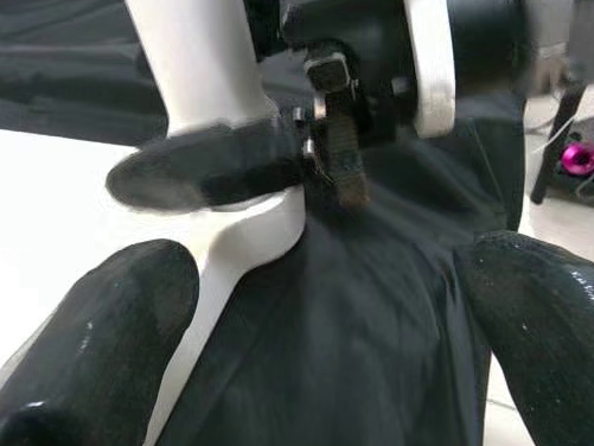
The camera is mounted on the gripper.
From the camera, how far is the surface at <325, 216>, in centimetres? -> The surface at <325, 216> sits about 21.3 centimetres away.
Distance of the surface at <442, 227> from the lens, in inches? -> About 8.0 inches.
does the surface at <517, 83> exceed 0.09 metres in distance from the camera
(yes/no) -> Yes
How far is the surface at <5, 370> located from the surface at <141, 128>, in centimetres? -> roughly 23.0 centimetres
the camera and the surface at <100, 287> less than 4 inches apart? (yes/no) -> Yes
